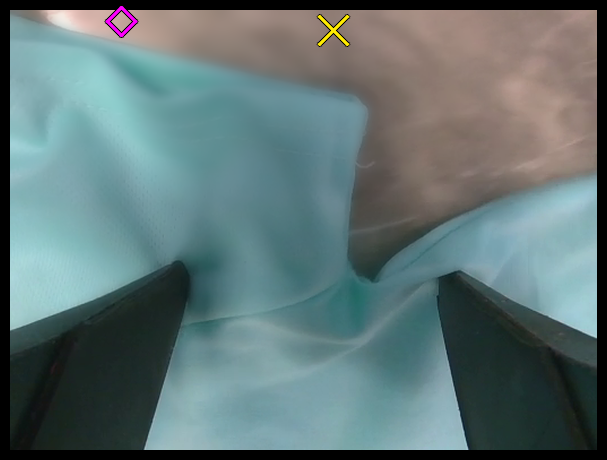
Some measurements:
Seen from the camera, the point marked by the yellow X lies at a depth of 12.0 cm.
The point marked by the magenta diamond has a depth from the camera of 11.8 cm.
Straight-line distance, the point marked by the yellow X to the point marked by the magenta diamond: 5.6 cm.
